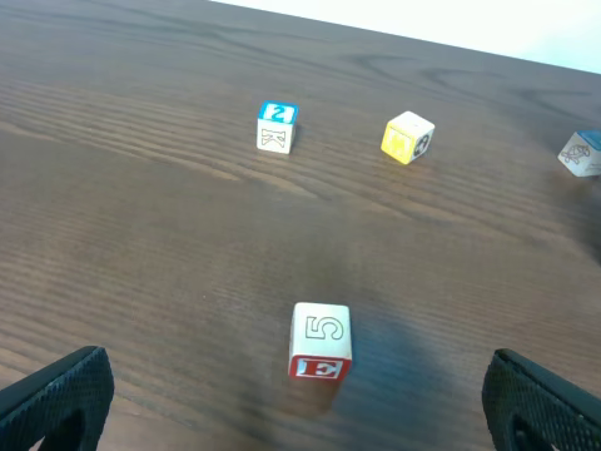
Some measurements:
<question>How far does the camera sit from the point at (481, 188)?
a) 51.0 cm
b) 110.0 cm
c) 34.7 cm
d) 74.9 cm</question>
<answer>c</answer>
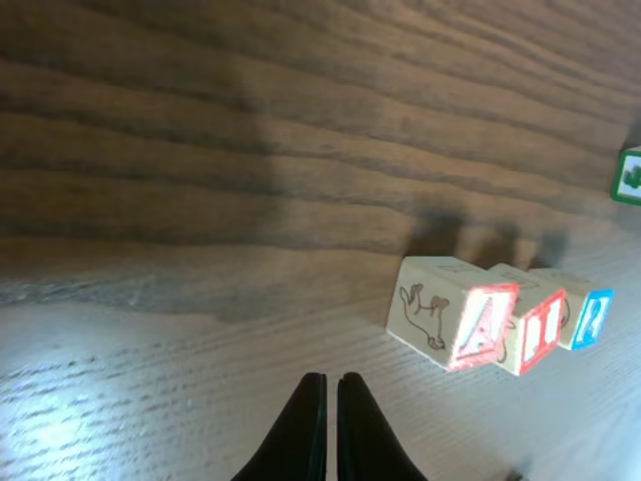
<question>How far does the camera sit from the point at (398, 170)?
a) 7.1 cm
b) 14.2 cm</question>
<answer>b</answer>
